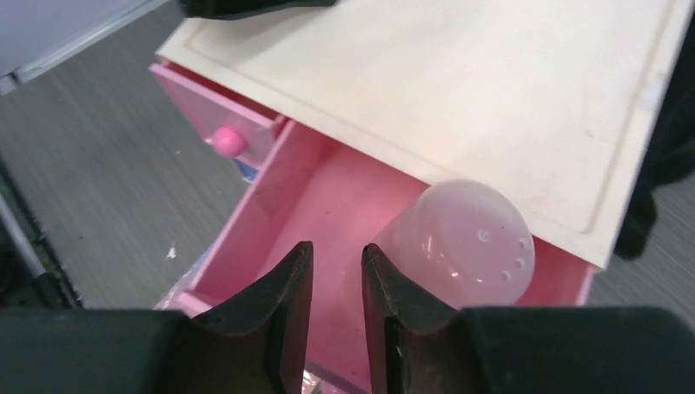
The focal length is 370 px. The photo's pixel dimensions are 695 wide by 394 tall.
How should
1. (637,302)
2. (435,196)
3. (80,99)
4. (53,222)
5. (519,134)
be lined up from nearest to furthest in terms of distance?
(435,196), (519,134), (637,302), (53,222), (80,99)

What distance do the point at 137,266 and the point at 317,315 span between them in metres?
0.271

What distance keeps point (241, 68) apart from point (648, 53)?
0.657 feet

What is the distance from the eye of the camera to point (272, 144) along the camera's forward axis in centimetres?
19.0

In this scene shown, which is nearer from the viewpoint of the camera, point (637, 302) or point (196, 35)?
point (196, 35)

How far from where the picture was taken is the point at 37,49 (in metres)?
0.506

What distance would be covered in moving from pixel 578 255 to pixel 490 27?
121 mm

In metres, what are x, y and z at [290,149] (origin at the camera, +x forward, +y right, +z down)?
(0.189, -0.029, -0.024)

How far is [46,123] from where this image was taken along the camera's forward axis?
456 mm

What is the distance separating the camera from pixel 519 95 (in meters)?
0.178

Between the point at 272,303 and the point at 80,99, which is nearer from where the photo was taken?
the point at 272,303

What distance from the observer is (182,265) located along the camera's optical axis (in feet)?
1.281

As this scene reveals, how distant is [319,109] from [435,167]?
6.0 centimetres

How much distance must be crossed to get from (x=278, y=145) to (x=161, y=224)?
0.966 ft

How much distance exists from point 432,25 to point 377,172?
0.091 meters

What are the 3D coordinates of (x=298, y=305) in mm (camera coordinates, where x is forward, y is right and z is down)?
(96, -13, 28)

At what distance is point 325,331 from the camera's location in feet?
0.696

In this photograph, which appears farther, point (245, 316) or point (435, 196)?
point (435, 196)

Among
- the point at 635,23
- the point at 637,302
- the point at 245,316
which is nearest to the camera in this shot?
the point at 245,316

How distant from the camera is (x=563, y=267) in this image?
162mm

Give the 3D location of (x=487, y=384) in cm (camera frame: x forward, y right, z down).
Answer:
(3.1, 1.2, 1.6)

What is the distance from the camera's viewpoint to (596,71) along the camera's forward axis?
7.16 inches

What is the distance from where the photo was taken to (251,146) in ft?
0.691
